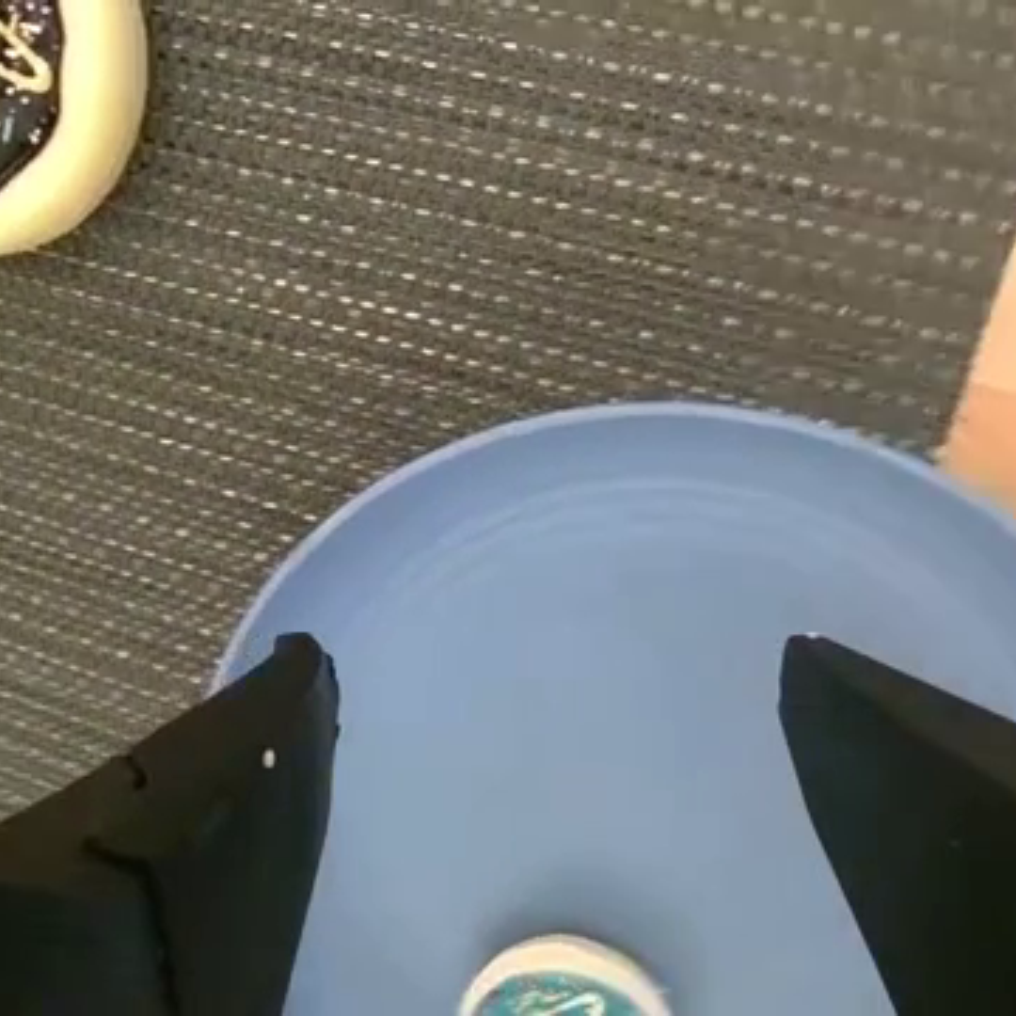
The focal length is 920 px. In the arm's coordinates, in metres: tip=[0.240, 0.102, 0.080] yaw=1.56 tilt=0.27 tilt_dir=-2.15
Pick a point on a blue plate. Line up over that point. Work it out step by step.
Blue plate: at (557, 591)
Going straight down, the gripper lands at: (618, 527)
Gap right in the image: about -0.013 m
Gap up in the image: about -0.016 m
Image right, in the arm's axes = (cos(yaw), sin(yaw)) = (cos(1.56), sin(1.56)) = (0.011, 1.000)
Image up, in the arm's axes = (-sin(yaw), cos(yaw)) = (-1.000, 0.011)
Move = gap right * image right + gap up * image up = -0.013 * (0.011, 1.000) + (-0.016) * (-1.000, 0.011) = (0.016, -0.013) m
Goal = tip + move = (0.240, 0.102) + (0.016, -0.013) = (0.256, 0.089) m
Length of the move = sqrt(0.016^2 + (-0.013)^2) = 0.021 m
Lined up to begin with (within 0.02 m)? 0.021 >= 0.02, so no
